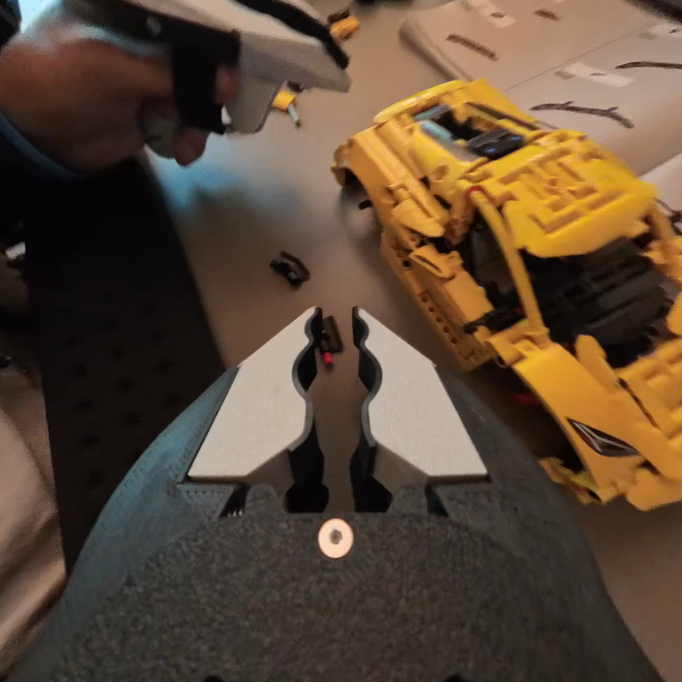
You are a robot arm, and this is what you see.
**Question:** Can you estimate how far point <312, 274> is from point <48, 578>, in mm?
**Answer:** 220 mm.

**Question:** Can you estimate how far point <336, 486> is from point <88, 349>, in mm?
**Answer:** 169 mm.

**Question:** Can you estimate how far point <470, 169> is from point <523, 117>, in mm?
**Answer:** 80 mm.

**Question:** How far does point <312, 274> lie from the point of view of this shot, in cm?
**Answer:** 20.5 cm.

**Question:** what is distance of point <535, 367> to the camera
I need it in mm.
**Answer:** 127 mm.

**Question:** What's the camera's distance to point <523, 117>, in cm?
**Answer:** 17.9 cm.

